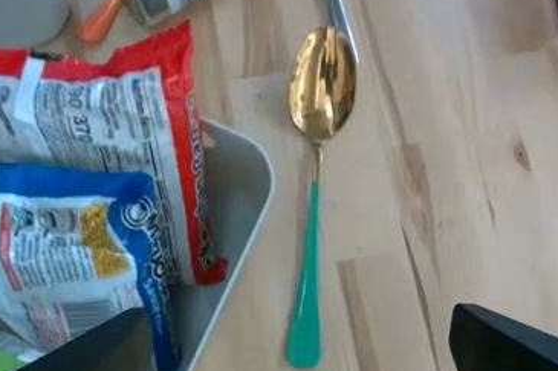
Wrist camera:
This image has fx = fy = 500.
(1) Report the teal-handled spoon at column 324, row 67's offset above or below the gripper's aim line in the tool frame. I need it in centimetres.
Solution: Up: 5.2 centimetres
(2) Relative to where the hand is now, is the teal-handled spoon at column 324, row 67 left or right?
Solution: Right
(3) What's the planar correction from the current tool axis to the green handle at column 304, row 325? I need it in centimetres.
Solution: Right: 1.1 centimetres; down: 8.8 centimetres
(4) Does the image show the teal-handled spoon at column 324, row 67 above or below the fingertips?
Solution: Above
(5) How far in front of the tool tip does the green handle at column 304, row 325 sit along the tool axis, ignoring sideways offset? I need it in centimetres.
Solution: 16.1 centimetres
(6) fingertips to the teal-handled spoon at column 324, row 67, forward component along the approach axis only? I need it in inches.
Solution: 8.4 inches
